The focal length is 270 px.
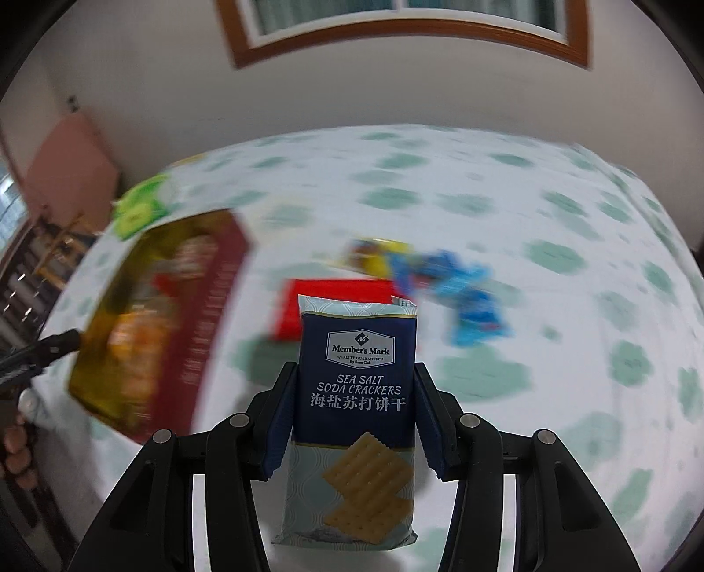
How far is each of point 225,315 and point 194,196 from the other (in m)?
0.323

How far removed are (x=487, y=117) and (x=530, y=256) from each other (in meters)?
0.990

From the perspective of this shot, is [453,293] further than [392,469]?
Yes

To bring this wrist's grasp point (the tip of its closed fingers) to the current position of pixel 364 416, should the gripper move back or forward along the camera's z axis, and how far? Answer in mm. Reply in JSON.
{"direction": "back", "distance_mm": 28}

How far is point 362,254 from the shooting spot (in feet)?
0.720

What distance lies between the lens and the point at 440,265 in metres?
0.202

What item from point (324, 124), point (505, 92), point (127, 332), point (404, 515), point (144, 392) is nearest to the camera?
point (404, 515)

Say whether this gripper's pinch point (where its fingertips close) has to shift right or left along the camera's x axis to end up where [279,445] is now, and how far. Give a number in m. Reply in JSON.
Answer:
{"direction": "left", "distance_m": 0.026}

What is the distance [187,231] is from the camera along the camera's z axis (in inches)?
10.93

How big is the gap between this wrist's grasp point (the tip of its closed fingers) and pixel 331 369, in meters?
0.023

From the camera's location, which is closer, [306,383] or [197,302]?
[306,383]

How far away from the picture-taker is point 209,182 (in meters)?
0.432

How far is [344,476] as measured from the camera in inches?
3.44

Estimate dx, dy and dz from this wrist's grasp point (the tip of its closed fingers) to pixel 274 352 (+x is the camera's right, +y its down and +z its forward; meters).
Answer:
(-0.062, 0.006, 0.073)

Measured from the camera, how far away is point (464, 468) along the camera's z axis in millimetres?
61

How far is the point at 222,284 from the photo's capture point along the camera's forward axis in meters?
0.226

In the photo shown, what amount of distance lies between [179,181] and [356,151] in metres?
0.416

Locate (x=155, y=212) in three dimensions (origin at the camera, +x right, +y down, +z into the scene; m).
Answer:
(-0.358, -0.156, 0.379)

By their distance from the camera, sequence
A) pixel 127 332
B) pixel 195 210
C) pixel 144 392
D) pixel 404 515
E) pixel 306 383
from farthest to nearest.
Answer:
pixel 195 210, pixel 127 332, pixel 144 392, pixel 306 383, pixel 404 515

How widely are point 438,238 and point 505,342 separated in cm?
11.9

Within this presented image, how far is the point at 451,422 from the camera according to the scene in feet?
0.250

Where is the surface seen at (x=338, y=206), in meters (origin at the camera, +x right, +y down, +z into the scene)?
(-0.017, -0.107, 0.301)

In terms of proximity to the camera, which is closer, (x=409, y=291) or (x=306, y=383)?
(x=306, y=383)

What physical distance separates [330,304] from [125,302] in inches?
12.08

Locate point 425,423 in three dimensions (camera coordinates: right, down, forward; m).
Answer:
(0.026, 0.044, 0.087)

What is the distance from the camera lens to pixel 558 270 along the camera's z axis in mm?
203

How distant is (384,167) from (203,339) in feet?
1.005
